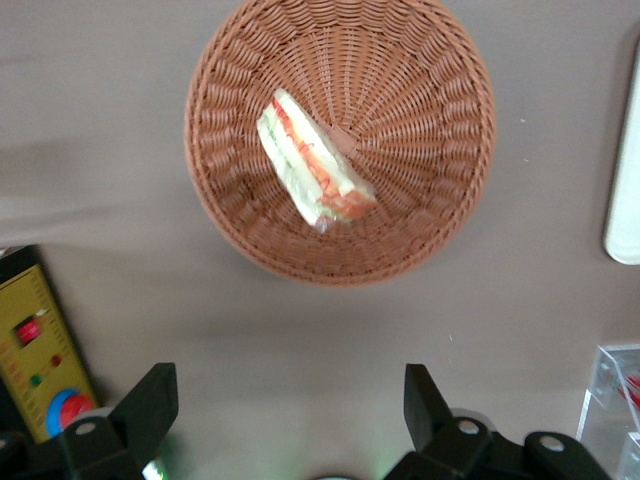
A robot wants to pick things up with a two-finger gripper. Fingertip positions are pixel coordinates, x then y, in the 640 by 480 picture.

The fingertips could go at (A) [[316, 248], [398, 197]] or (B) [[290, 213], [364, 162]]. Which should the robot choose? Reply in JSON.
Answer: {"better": "B", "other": "slips"}

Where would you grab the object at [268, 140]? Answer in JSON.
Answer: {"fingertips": [[280, 190], [339, 145]]}

